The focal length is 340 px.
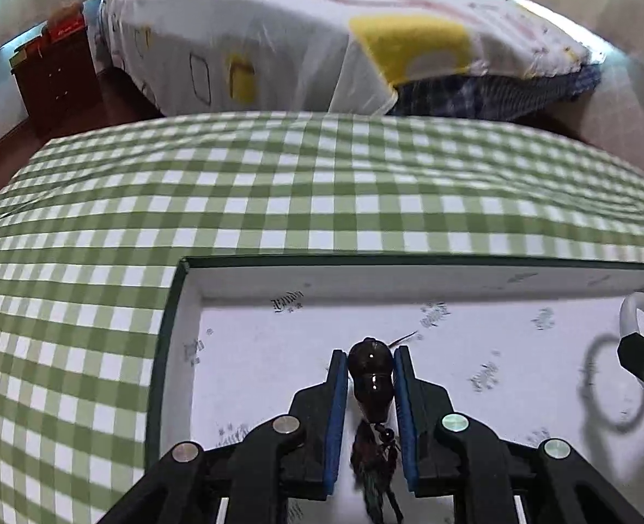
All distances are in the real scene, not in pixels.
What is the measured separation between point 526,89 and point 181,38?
0.80 m

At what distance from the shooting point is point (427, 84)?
0.39m

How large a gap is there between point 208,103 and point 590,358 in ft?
2.35

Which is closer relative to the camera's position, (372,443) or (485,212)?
(372,443)

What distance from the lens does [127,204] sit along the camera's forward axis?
21.8 cm

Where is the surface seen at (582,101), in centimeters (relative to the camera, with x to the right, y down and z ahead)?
(117.6, -78.8, 106.9)

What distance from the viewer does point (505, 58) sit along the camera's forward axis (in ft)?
1.55

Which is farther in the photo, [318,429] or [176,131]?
[176,131]

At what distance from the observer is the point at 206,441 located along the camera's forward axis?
0.13 metres

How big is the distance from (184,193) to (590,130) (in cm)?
173.1

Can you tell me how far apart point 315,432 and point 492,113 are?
71.9 cm

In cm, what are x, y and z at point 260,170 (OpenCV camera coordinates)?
(-4.8, -6.8, 24.4)

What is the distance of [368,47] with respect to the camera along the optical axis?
0.982 feet

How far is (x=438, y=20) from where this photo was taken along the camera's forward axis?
357 mm

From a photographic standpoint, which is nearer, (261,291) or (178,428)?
(178,428)

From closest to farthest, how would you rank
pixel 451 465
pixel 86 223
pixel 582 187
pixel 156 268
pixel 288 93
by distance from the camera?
pixel 451 465, pixel 156 268, pixel 86 223, pixel 582 187, pixel 288 93

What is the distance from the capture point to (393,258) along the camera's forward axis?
0.503 feet

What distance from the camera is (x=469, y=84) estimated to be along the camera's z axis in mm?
434

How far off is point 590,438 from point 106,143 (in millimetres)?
498

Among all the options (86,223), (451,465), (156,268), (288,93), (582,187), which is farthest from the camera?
(288,93)

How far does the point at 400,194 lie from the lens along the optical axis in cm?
21.8

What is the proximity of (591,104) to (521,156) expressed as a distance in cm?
141.2

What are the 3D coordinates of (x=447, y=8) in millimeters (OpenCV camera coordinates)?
(215, -494, 471)
